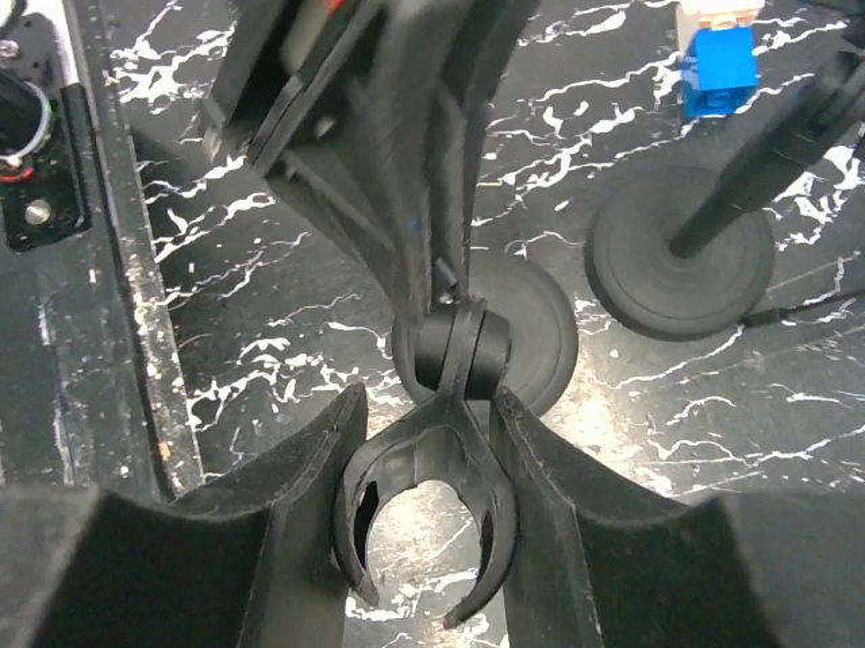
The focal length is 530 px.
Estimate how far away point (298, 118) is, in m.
0.145
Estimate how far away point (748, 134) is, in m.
0.336
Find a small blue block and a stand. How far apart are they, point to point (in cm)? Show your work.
Small blue block: at (719, 66), depth ~ 31.2 cm
Stand: at (680, 249), depth ~ 30.6 cm
Gap in the image plane ~ 11.4 cm
Depth gap = 31.2 - 30.6 = 0.6 cm
Total distance = sqrt(gap in the image plane**2 + depth gap**2) = sqrt(11.4**2 + 0.6**2) = 11.4 cm
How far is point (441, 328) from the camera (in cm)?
13.3
